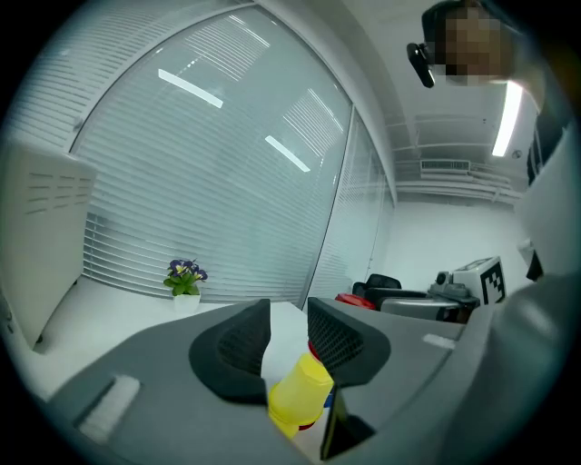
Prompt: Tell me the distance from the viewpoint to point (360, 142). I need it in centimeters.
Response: Approx. 101.9 cm.

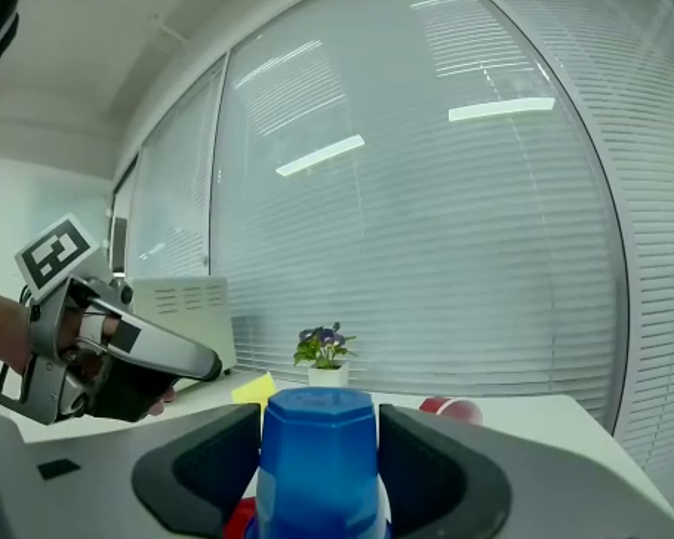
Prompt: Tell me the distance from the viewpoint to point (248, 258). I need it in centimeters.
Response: Approx. 64.7 cm.

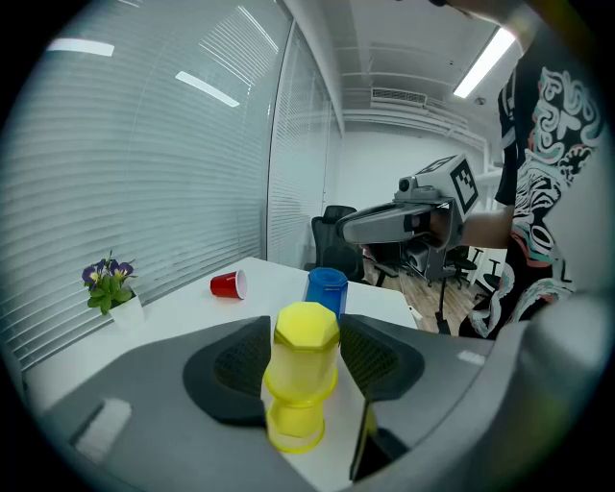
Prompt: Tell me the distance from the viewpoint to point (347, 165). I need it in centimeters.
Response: Approx. 237.9 cm.

